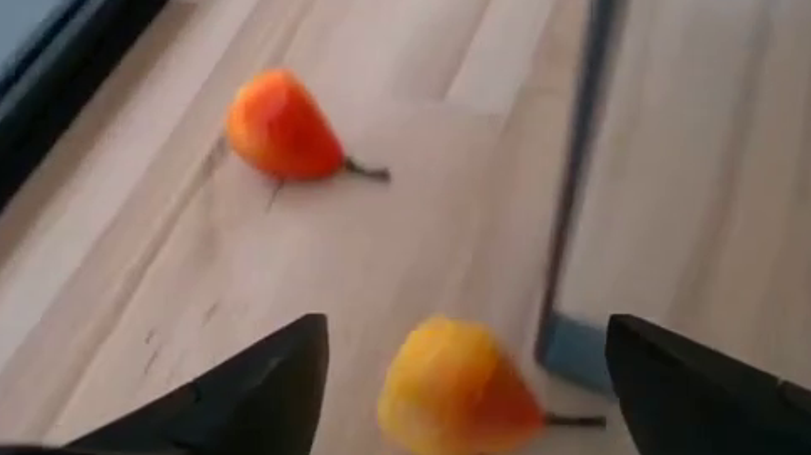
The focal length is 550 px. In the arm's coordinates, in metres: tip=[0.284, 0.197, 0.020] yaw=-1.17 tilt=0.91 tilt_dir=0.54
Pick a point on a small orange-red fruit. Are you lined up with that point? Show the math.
Small orange-red fruit: pixel (452, 395)
Going straight down, the gripper lands at: (476, 355)
Offset right in the picture ≈ -0.005 m
Offset up in the picture ≈ -0.009 m
Picture right, in the arm's axes = (cos(yaw), sin(yaw)) = (cos(-1.17), sin(-1.17)) = (0.390, -0.921)
Picture up, in the arm's axes = (-sin(yaw), cos(yaw)) = (0.921, 0.390)
Move = offset right * picture right + offset up * picture up = -0.005 * (0.390, -0.921) + (-0.009) * (0.921, 0.390) = (-0.010, 0.001) m
Target = tip + move = (0.284, 0.197) + (-0.010, 0.001) = (0.274, 0.198) m
Distance to move = sqrt((-0.010)^2 + 0.001^2) = 0.010 m
Lined up (within 0.02 m)? 0.010 < 0.02, so yes
